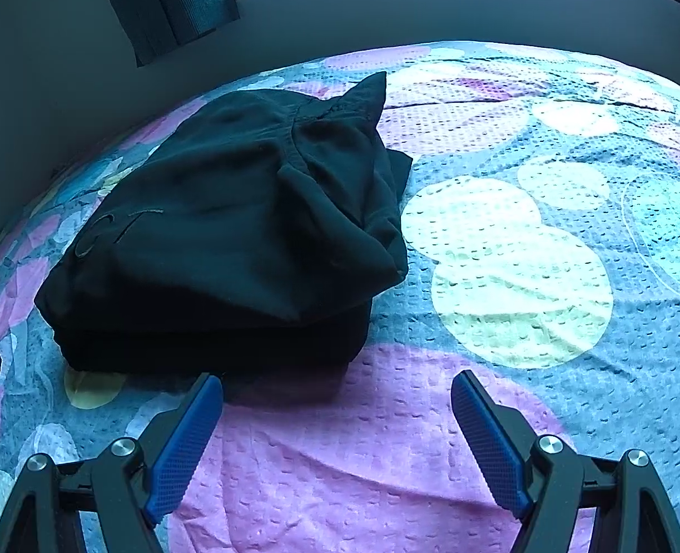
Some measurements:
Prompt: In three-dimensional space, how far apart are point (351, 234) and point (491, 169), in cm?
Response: 15.8 cm

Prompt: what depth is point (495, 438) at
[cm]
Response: 7.5 cm

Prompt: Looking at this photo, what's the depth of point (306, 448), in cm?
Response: 12.3 cm

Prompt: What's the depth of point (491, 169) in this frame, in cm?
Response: 22.1 cm

